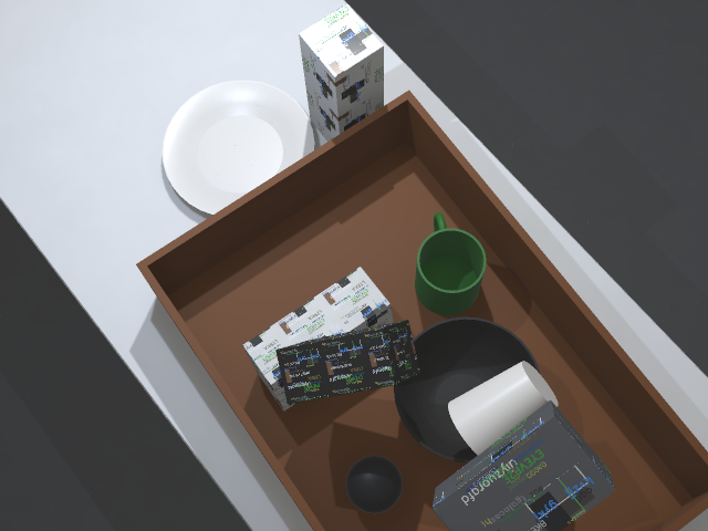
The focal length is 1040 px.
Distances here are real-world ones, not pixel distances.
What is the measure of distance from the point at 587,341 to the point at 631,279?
0.961m

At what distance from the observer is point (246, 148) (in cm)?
140.4

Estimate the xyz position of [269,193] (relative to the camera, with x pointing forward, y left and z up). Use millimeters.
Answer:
(1268, 104, 89)

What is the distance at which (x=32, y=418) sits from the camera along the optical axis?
6.809 feet

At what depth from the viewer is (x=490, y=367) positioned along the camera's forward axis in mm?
1280

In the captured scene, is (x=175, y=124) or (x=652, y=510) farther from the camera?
(x=175, y=124)

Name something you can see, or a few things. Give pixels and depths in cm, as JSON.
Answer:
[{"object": "plate", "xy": [232, 142], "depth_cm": 140.8}, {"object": "box", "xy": [342, 71], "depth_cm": 119.9}]

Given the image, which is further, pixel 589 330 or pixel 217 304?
pixel 217 304

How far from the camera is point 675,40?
91.96 inches

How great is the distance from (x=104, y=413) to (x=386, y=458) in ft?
3.339

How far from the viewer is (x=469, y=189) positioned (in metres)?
1.286

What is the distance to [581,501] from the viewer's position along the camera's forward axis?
1.058m

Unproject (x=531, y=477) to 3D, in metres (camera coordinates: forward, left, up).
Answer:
(1.061, -0.182, -0.217)

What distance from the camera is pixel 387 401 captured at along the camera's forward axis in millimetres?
1281

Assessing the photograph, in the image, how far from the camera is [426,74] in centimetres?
232.2

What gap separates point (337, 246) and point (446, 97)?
103.4 centimetres

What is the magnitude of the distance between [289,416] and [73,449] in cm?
92.6

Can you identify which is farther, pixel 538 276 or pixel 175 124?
pixel 175 124
